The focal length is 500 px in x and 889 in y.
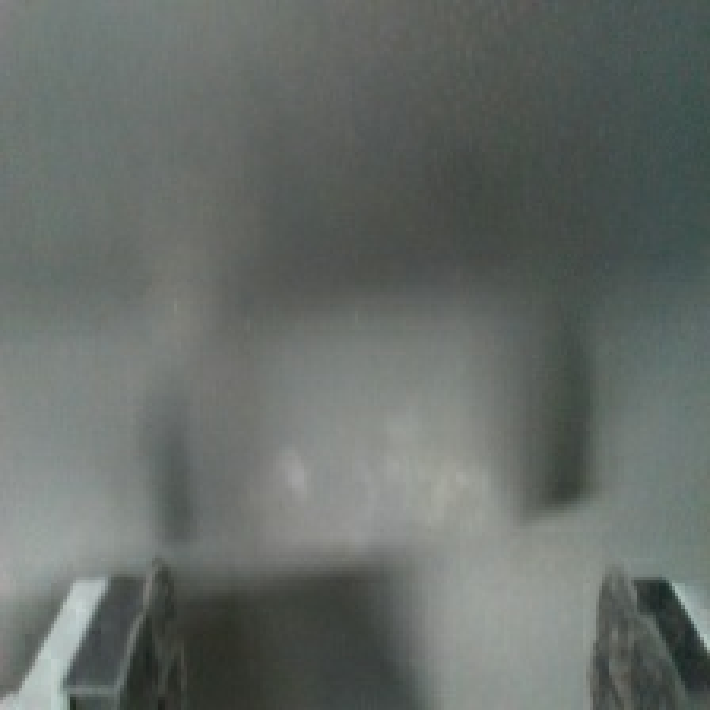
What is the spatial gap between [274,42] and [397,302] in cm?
3.2

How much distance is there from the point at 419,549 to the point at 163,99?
2.59 inches

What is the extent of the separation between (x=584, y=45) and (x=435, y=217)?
2.8 cm

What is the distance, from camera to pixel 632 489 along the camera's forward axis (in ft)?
0.326

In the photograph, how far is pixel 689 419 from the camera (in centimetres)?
9.7

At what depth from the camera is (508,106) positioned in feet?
0.276

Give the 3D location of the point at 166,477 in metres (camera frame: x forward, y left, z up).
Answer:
(0.094, 0.036, -0.013)

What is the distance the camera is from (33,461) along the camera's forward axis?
92 millimetres

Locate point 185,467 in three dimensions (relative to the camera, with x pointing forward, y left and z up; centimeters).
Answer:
(9.4, 3.3, -1.2)

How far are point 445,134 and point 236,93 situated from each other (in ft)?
0.114

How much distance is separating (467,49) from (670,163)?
38 mm

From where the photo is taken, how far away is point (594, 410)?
0.314ft

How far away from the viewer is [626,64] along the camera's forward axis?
0.274 ft

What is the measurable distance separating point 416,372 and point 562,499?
3.3 centimetres

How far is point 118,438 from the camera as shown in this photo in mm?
92

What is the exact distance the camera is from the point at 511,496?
0.099m

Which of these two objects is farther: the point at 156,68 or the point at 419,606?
the point at 419,606

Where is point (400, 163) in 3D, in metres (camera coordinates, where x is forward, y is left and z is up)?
(0.085, -0.007, 0.018)

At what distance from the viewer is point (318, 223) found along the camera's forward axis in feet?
0.284
